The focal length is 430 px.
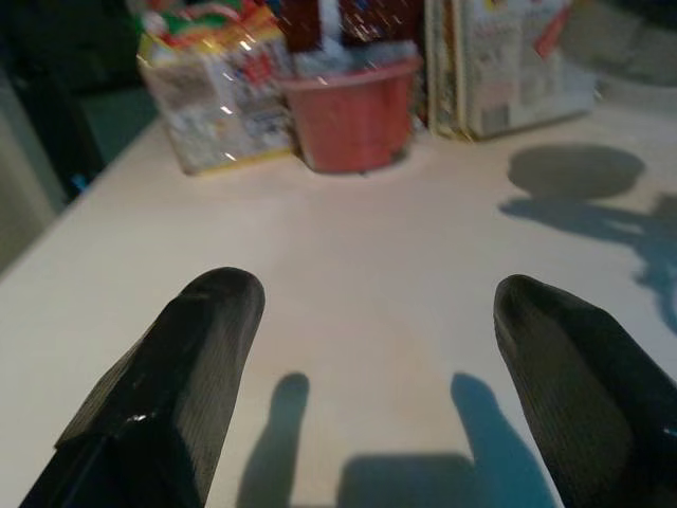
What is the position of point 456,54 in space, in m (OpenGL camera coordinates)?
(0.100, 0.178, -0.385)

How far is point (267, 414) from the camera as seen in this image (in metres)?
0.17

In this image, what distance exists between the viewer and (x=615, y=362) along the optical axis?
0.07 m

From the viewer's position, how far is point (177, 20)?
48.1 centimetres

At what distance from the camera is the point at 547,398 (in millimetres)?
79

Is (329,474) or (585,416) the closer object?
(585,416)

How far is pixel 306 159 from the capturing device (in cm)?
41.9

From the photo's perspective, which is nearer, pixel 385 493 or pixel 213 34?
pixel 385 493

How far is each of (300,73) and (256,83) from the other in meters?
0.05

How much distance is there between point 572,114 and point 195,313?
0.45 metres

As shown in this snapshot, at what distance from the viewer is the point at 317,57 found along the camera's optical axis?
443 millimetres

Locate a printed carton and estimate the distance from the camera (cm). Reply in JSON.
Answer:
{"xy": [509, 64], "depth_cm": 38.3}

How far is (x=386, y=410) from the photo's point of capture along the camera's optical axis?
0.521ft

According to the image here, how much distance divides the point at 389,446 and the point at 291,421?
3.8 centimetres

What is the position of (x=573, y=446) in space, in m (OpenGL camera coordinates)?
(0.038, -0.032, -0.071)

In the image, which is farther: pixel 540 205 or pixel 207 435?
pixel 540 205

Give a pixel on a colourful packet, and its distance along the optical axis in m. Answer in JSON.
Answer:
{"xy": [217, 90], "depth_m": 0.427}

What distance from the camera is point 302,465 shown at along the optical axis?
5.70 inches

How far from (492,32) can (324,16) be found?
16.1cm
